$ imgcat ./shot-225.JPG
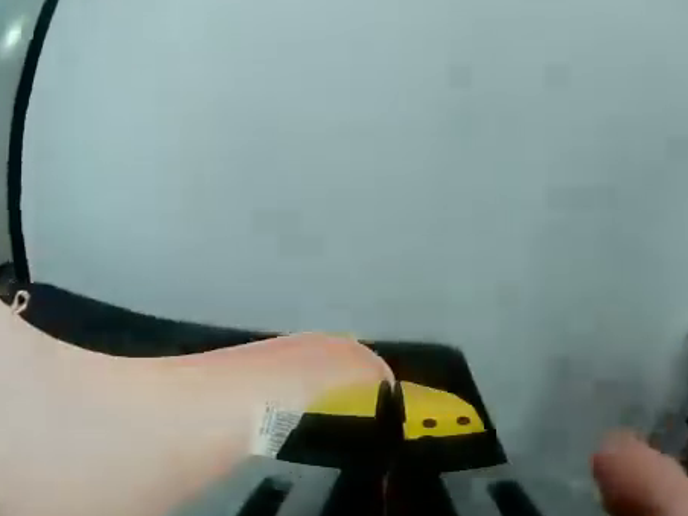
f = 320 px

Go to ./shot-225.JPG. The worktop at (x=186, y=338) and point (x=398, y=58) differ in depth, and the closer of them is point (x=398, y=58).
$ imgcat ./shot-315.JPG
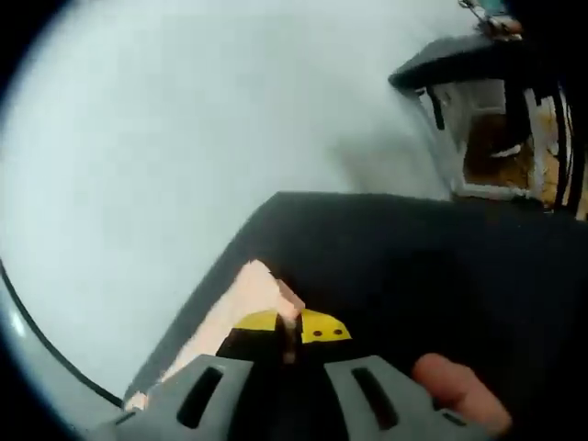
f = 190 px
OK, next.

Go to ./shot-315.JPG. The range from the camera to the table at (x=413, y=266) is 3.7 inches.
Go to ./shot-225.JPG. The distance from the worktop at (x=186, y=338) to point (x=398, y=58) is 22.5 inches.
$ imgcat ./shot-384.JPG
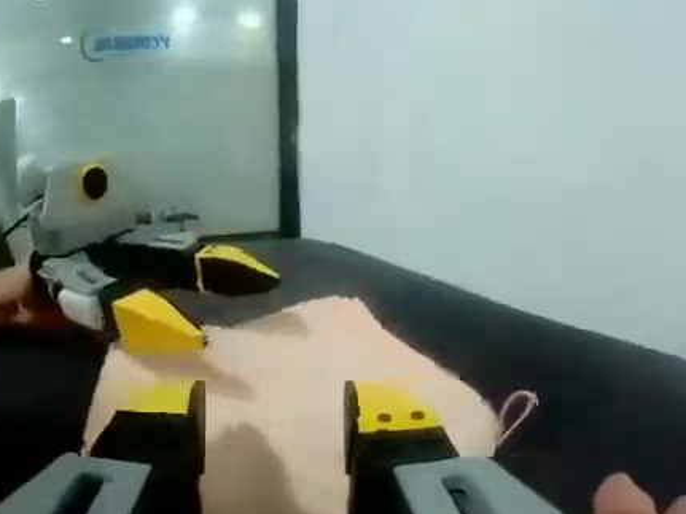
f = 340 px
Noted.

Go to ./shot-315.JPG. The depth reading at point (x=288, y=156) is 18.6 inches.
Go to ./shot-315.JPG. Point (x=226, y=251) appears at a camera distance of 17.6 inches.
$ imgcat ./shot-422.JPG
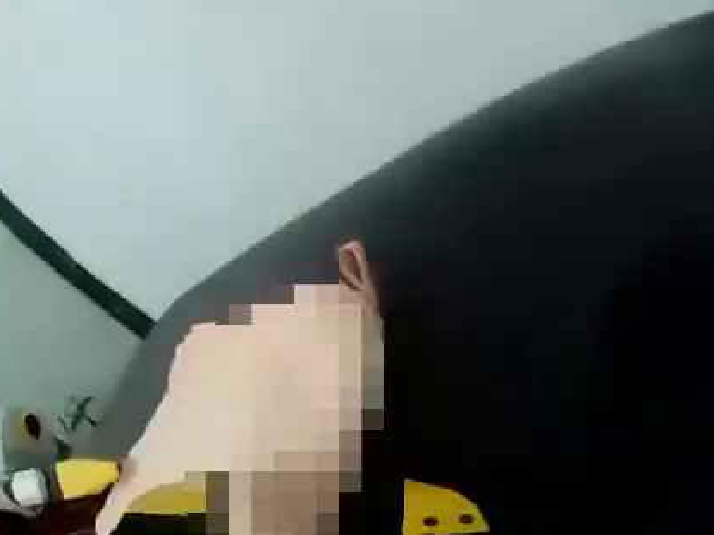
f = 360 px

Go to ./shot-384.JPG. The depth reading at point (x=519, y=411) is 7.3 inches.
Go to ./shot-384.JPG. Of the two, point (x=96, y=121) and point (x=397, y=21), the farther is point (x=96, y=121).
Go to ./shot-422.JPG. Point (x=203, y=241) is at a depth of 22.1 inches.
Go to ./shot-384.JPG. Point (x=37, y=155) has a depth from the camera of 20.9 inches.
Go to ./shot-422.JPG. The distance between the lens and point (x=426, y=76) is 12.4 inches.
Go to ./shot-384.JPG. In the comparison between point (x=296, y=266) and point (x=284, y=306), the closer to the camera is point (x=284, y=306).
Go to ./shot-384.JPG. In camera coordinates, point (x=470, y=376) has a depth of 9.4 inches.
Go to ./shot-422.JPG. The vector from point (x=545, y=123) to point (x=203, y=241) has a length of 20.4 inches.
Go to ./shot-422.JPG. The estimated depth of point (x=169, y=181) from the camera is 18.9 inches.
